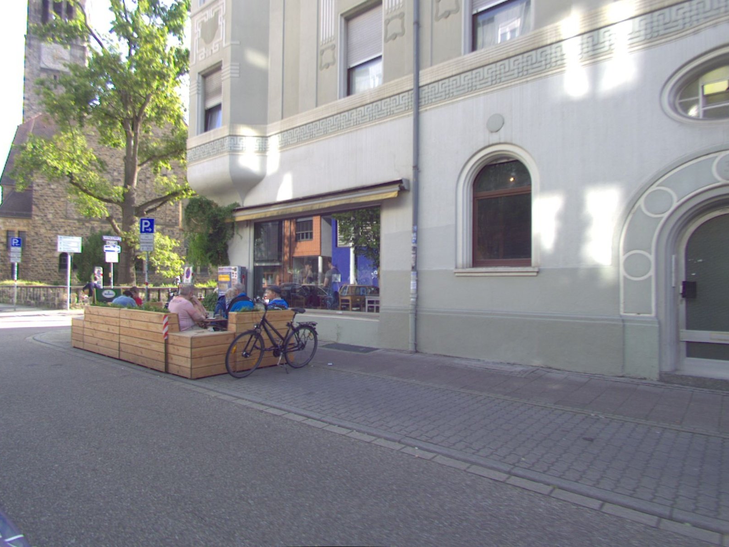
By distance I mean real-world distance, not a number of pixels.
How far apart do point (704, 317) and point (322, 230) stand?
12775 millimetres

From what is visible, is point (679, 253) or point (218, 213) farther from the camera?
point (218, 213)

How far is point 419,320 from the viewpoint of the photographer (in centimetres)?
875

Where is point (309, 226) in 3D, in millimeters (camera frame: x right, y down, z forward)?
(-2136, -1737, 17288)

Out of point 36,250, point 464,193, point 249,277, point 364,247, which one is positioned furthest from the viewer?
point 36,250

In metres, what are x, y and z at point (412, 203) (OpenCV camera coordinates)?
(0.94, -1.35, 9.03)

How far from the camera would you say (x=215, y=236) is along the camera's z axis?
503 inches

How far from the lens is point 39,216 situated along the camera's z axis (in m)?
36.4

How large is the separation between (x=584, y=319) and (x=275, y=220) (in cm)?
776

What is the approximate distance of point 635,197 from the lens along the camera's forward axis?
6.74m

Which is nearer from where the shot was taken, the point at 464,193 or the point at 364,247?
the point at 464,193

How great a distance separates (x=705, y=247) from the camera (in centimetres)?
651

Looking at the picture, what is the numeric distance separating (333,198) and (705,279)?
6.57 metres

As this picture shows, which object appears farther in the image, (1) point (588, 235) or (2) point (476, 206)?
(2) point (476, 206)

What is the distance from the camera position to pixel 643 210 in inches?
263

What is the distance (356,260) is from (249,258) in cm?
893

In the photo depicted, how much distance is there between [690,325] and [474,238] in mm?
3427

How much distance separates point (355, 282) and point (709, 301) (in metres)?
7.43

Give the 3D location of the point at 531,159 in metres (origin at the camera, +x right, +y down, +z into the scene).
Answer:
(2.76, -1.85, 7.72)

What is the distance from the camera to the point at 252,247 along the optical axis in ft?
40.1

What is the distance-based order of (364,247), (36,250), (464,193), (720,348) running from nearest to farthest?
(720,348) → (464,193) → (364,247) → (36,250)

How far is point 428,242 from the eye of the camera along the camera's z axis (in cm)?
881

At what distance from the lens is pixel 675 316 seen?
21.3 ft
